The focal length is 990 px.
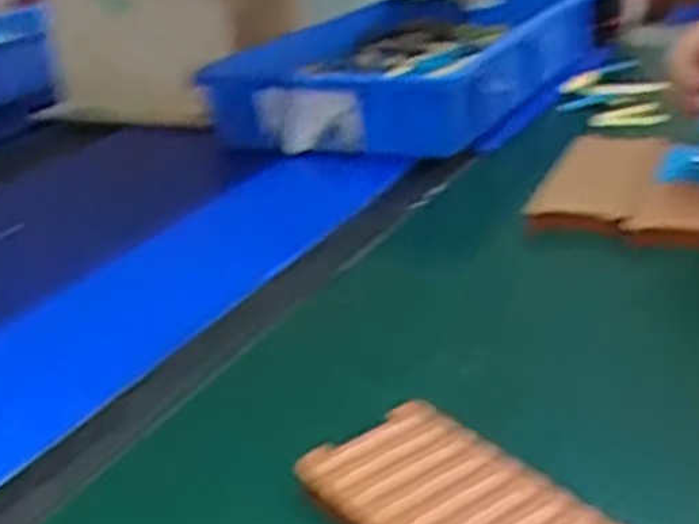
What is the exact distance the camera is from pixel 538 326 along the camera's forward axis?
0.763m

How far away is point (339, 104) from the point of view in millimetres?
870

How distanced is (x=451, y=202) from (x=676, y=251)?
19.4 centimetres

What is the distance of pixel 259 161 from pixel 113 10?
0.838 ft

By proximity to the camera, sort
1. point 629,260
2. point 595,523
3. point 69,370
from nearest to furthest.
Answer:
point 595,523
point 629,260
point 69,370

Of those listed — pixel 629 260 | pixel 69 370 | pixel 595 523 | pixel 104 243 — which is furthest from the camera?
pixel 104 243

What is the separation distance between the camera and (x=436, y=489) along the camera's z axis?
44.3 centimetres

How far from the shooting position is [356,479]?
45.2 centimetres

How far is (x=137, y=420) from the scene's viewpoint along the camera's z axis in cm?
57.0

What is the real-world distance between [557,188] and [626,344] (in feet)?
0.425

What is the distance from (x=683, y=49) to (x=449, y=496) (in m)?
0.470

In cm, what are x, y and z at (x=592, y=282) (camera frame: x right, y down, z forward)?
(17.5, 1.5, 71.3)

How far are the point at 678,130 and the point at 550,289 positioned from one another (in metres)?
0.266

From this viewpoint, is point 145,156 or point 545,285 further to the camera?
point 145,156

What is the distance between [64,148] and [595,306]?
0.569 metres

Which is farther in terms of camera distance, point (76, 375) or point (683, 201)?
point (76, 375)

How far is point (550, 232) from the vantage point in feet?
2.358

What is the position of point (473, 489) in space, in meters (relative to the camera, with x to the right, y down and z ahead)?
(0.055, 0.100, 0.441)

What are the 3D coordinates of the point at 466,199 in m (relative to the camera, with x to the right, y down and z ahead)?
(0.096, -0.051, 0.814)

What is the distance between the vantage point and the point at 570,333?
29.71 inches

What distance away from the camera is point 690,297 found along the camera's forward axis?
70.2 centimetres

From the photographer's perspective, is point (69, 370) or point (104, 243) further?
point (104, 243)

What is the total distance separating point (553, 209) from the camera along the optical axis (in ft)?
2.373
